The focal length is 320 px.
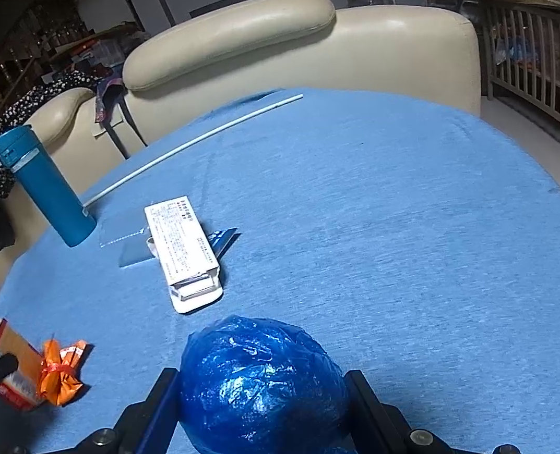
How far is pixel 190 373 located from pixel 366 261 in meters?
0.188

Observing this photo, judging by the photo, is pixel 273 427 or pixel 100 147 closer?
pixel 273 427

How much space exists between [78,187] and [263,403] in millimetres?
992

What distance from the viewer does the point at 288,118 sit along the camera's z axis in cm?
57.7

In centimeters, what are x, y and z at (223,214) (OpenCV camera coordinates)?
(-6.5, -1.5, 37.0)

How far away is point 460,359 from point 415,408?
44 mm

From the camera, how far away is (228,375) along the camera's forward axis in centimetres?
9.2

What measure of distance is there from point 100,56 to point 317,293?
345.7 centimetres

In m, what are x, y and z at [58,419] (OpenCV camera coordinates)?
(-0.202, 0.165, 0.199)

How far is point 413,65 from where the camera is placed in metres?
0.644

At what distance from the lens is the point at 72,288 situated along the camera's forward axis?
0.352 metres

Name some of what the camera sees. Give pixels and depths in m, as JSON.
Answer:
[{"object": "table", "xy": [409, 233], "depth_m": 0.268}, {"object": "blue bag", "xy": [264, 406], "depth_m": 0.085}]

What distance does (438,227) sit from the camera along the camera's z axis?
266 mm

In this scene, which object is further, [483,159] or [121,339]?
[483,159]

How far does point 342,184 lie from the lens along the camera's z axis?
354 millimetres

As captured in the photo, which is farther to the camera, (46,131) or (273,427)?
(46,131)

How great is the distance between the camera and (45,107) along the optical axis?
73.0cm

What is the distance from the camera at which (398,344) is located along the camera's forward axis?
191 millimetres
